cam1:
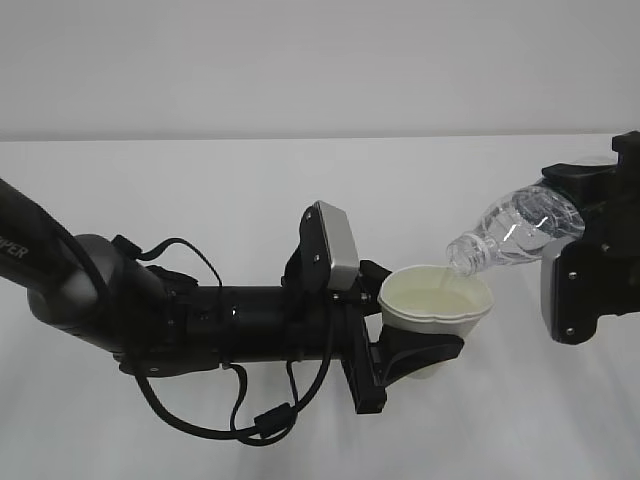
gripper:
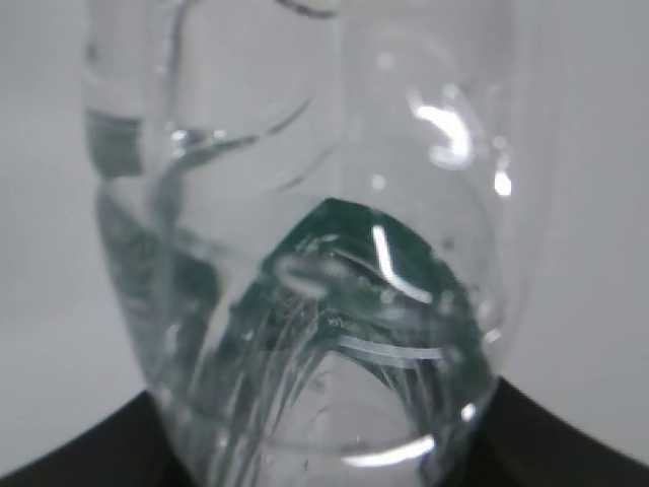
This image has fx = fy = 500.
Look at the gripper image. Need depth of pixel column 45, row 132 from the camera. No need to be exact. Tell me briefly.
245 millimetres.

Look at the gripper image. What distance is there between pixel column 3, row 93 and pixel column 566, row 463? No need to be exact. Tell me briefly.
Looks like 248 millimetres.

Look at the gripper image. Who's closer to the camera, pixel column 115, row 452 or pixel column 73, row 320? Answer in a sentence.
It looks like pixel column 115, row 452 is nearer.

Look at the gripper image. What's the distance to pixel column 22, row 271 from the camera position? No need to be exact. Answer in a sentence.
I'd estimate 246 millimetres.

